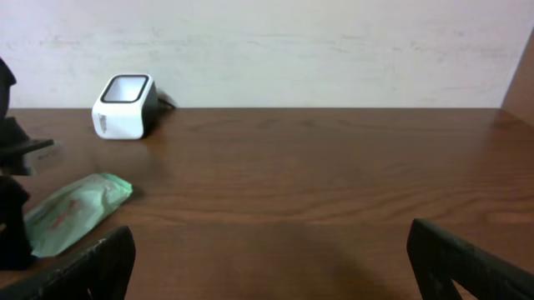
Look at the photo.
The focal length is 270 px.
To grasp the mint-green packet, the jaws have to slide left.
The off-center distance of the white barcode scanner from the gripper centerline is 24.0 centimetres left.
